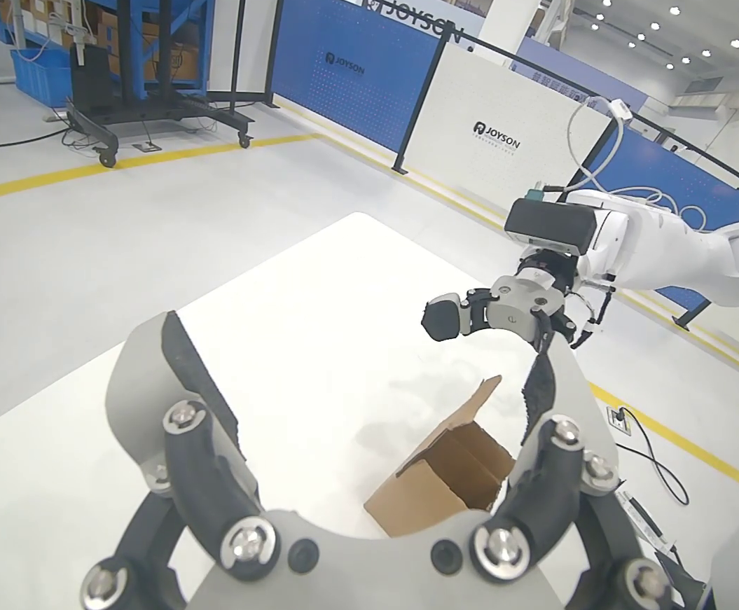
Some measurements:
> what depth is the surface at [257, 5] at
About 110.7 in
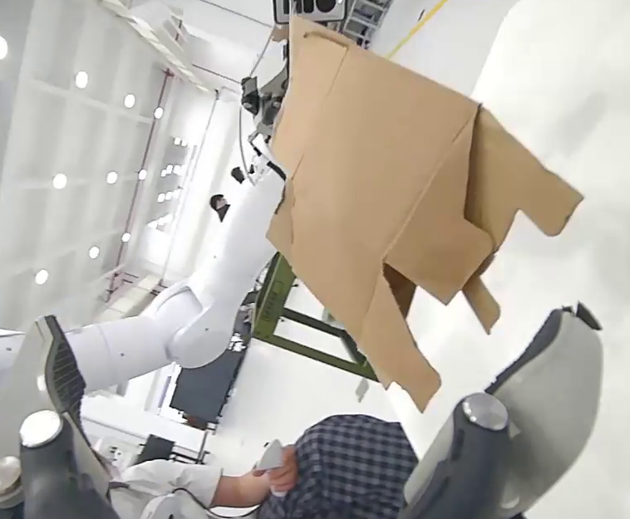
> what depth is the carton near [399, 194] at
About 7.7 in
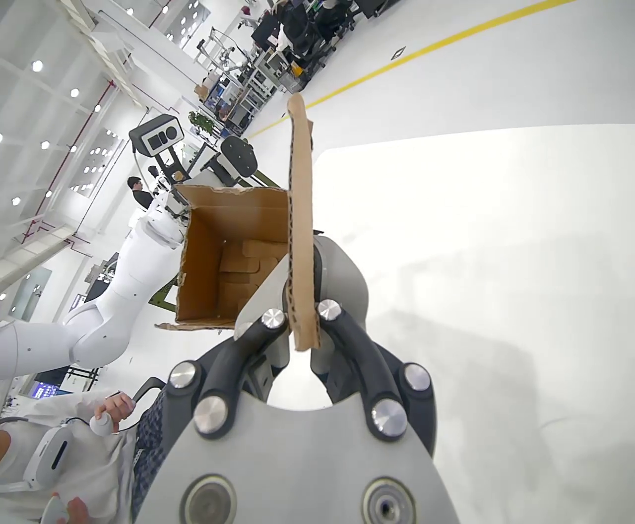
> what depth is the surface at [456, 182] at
About 13.2 in
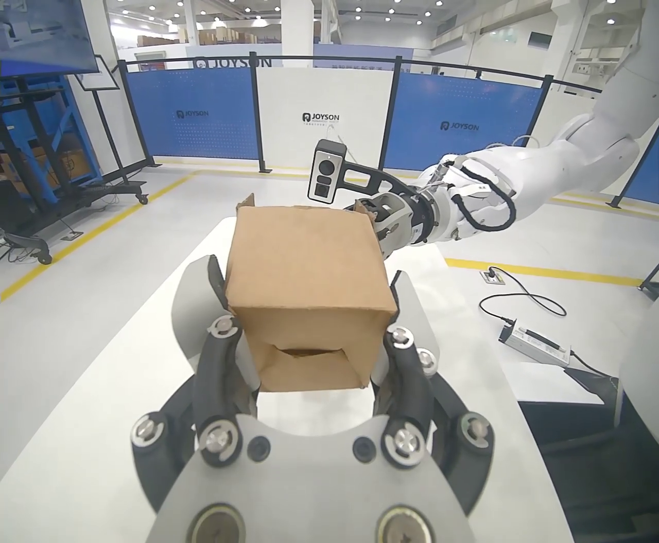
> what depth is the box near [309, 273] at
About 4.0 in
